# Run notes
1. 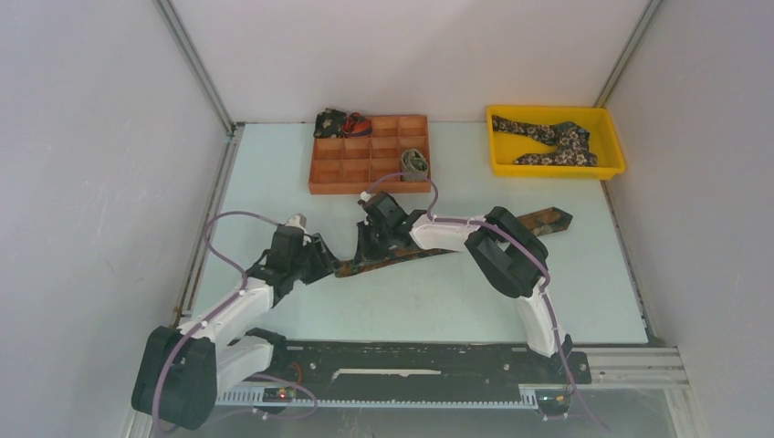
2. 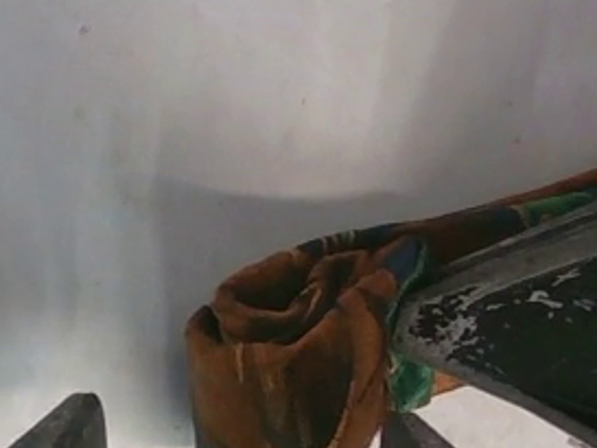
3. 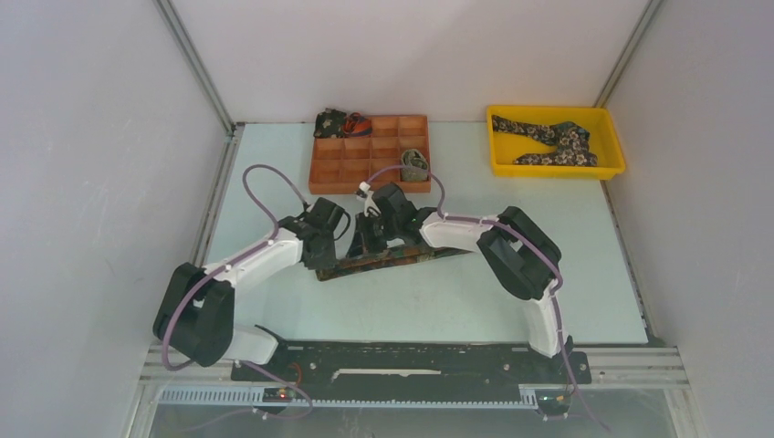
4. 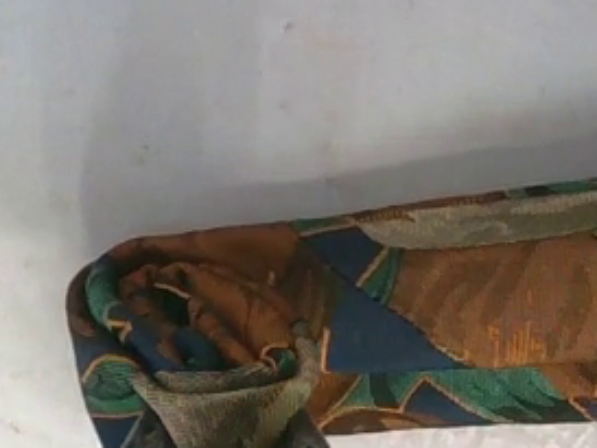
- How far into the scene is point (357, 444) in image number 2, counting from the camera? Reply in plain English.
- Approximately 159 millimetres.
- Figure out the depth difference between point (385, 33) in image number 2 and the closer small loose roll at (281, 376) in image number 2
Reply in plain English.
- About 34 millimetres.
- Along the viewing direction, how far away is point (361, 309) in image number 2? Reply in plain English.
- About 162 millimetres from the camera.
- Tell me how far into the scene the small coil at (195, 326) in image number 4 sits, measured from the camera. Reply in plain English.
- The depth is 140 millimetres.
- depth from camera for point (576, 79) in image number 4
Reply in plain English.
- Somewhere near 161 millimetres.
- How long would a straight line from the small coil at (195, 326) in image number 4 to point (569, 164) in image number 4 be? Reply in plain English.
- I get 72 millimetres.
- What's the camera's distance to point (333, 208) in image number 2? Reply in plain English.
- Looks like 184 millimetres.
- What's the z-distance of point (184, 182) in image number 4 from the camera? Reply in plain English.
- 166 millimetres.
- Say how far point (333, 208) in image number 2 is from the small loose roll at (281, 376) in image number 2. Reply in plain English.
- 45 millimetres
